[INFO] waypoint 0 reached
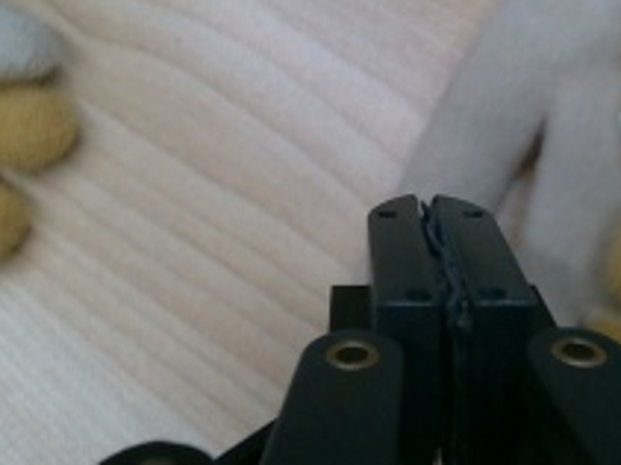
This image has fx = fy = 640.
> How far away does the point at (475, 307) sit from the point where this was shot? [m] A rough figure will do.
0.07 m
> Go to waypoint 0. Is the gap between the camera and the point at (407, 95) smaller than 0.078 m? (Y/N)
N
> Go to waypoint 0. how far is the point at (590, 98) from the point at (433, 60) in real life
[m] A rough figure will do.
0.04 m
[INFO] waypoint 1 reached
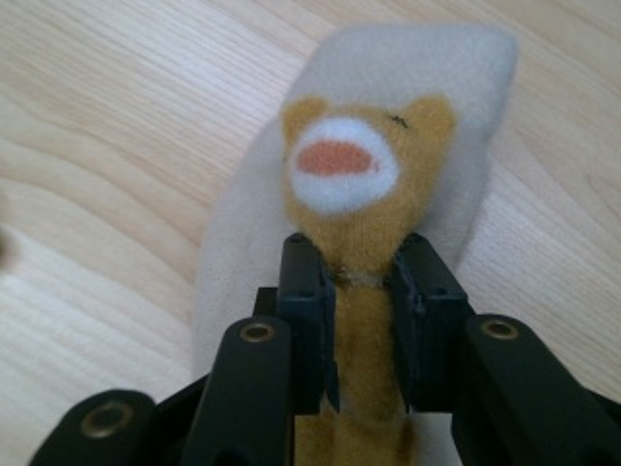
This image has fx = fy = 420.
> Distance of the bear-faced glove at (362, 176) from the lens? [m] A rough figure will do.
0.09 m
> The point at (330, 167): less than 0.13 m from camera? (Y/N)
Y
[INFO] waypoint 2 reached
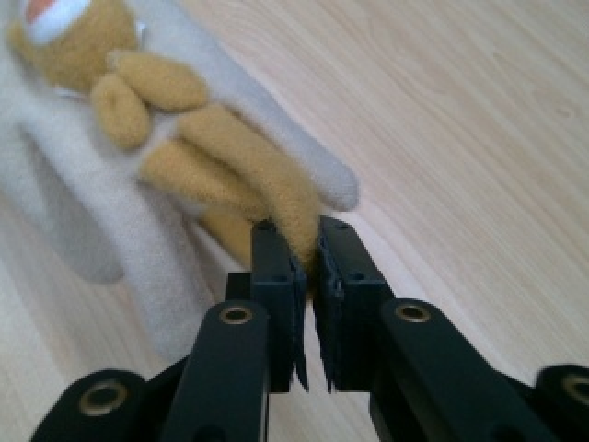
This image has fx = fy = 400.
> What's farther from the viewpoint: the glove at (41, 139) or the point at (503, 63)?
The point at (503, 63)
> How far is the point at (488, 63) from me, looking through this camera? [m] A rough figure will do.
0.29 m
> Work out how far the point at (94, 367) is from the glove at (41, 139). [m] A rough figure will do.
0.10 m
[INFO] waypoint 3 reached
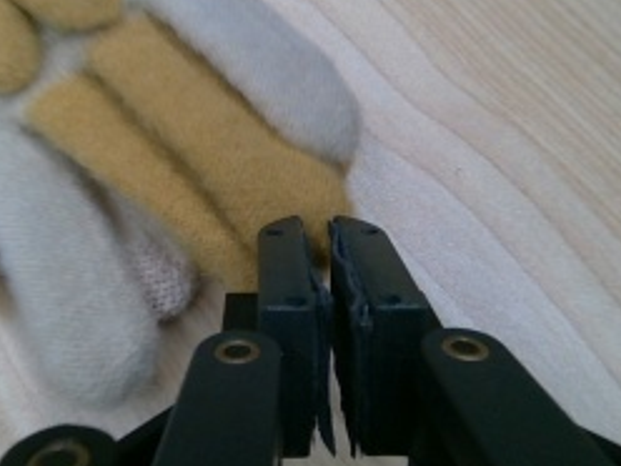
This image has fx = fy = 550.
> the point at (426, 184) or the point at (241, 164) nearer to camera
The point at (241, 164)
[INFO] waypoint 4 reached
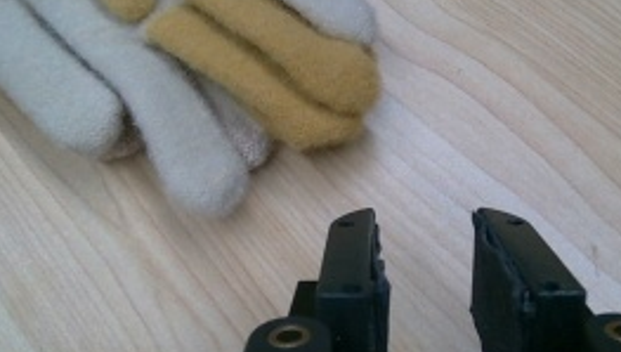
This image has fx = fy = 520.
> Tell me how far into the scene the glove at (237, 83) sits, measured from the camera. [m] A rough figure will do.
0.16 m
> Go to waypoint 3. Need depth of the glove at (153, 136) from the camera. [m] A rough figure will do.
0.11 m
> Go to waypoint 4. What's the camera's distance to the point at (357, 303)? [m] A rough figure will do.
0.07 m
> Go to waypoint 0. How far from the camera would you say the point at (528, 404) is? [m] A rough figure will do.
0.07 m
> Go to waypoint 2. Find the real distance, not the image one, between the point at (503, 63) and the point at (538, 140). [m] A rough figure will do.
0.06 m
